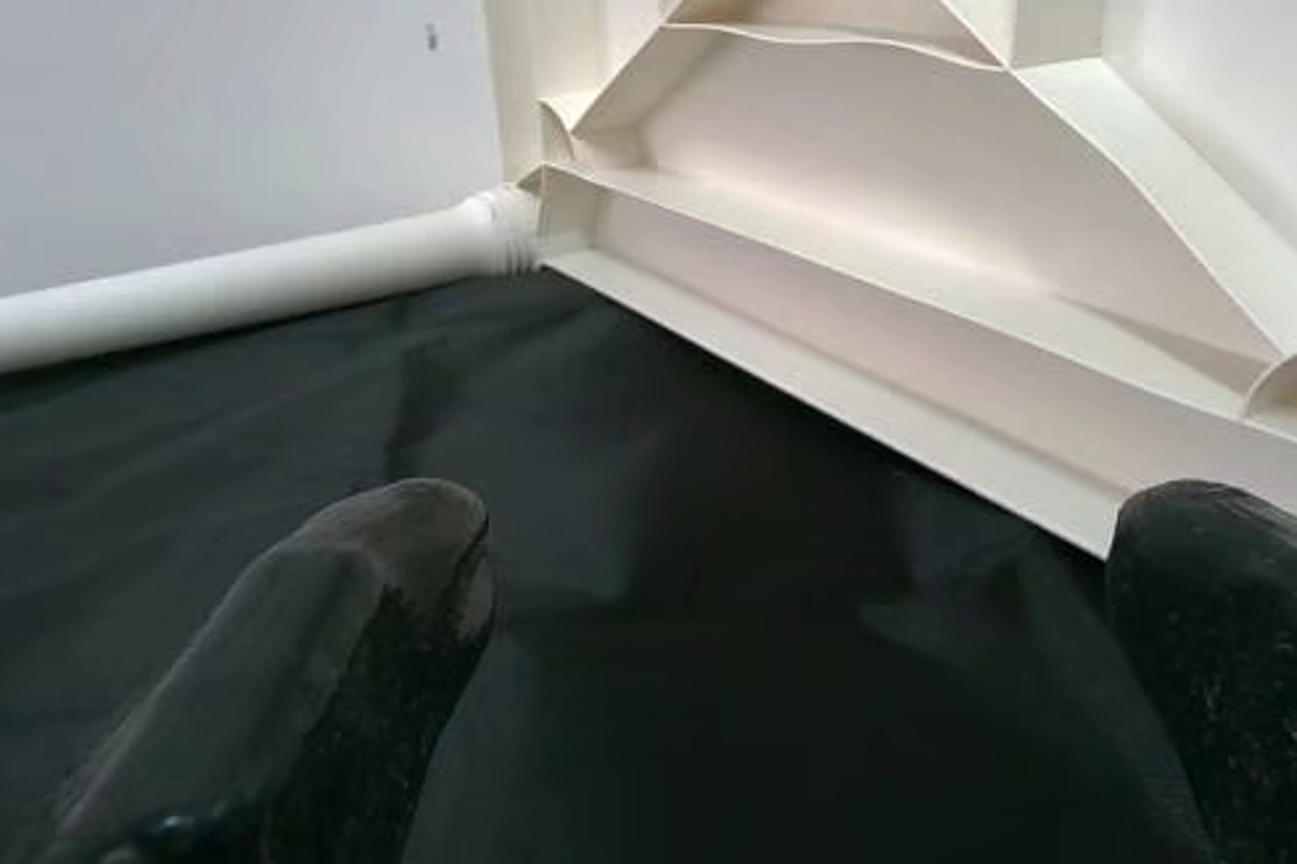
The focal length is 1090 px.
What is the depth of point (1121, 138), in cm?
28.2
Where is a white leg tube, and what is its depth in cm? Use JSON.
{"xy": [484, 236], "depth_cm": 55.0}
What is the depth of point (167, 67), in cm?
55.2
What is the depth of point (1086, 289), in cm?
30.5
